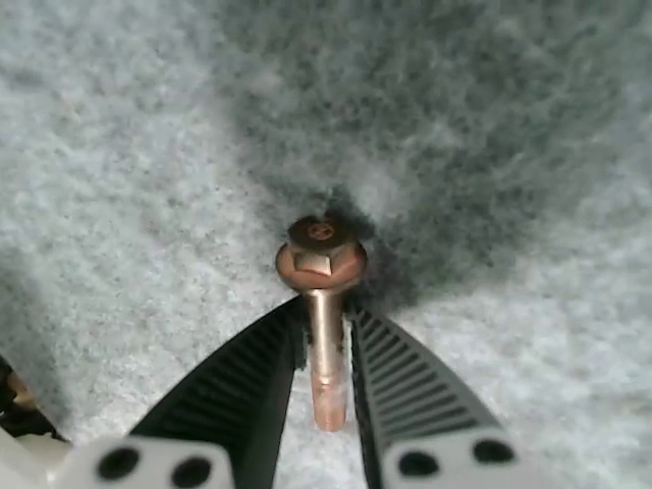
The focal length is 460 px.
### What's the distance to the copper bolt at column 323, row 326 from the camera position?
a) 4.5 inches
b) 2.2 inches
a

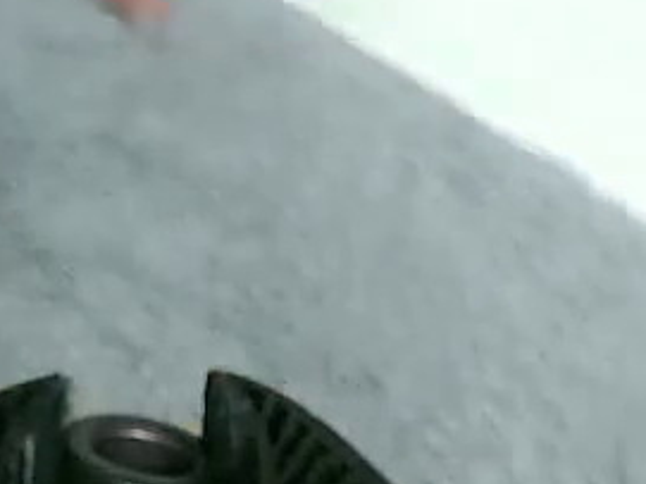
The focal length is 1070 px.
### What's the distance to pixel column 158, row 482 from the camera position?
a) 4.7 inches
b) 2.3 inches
a

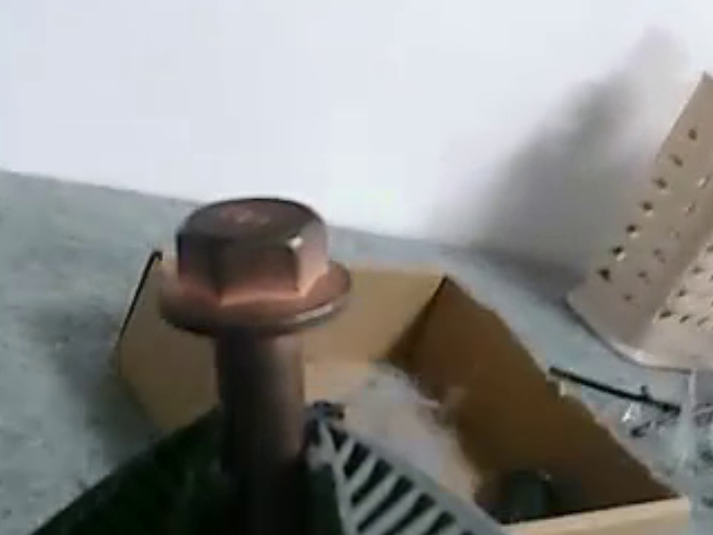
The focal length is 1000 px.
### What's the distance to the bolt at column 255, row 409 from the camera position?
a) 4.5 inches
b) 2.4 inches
a

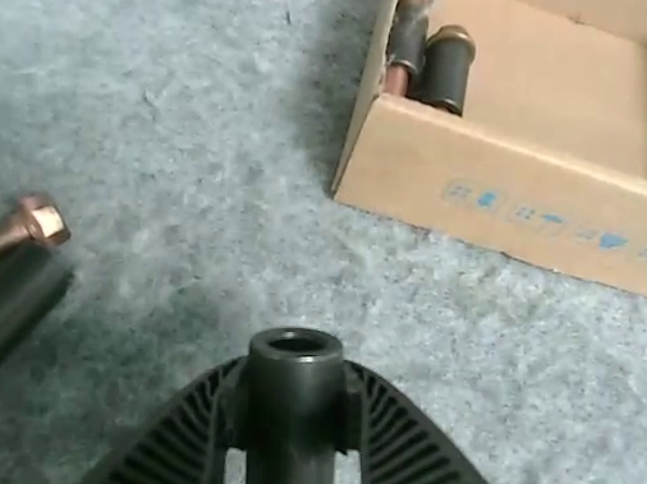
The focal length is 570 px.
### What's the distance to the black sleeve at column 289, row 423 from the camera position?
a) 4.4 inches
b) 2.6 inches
a

